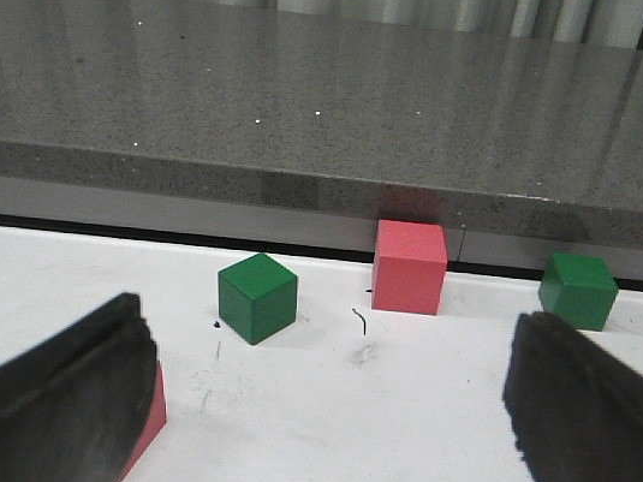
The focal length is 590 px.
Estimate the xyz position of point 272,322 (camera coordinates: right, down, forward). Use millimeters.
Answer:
(-41, 67, 493)

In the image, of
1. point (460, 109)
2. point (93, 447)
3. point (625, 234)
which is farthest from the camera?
point (460, 109)

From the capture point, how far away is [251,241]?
0.60 meters

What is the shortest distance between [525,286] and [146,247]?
378 millimetres

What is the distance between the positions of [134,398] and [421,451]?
0.35m

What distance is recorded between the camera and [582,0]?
1.02m

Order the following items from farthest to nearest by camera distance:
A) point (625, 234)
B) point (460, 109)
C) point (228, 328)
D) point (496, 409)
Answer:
1. point (460, 109)
2. point (625, 234)
3. point (228, 328)
4. point (496, 409)

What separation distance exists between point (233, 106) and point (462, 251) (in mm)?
303

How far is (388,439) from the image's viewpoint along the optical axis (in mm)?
424

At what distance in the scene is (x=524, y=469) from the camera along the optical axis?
411mm

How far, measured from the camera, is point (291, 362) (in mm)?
478

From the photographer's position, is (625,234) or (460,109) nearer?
(625,234)

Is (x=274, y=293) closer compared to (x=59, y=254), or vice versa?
(x=274, y=293)

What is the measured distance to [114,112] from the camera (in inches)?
24.75

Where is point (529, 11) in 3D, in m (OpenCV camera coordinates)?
(0.374, -0.412, 1.032)

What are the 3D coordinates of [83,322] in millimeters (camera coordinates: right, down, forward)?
(-37, 12, 93)

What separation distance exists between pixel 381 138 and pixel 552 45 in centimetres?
57.4

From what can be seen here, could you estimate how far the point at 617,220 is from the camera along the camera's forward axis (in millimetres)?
543

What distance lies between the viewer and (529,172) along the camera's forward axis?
582mm

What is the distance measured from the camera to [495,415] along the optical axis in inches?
17.62

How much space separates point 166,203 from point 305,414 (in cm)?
26.0

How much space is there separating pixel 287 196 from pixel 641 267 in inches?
13.88

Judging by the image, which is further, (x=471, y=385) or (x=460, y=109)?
(x=460, y=109)
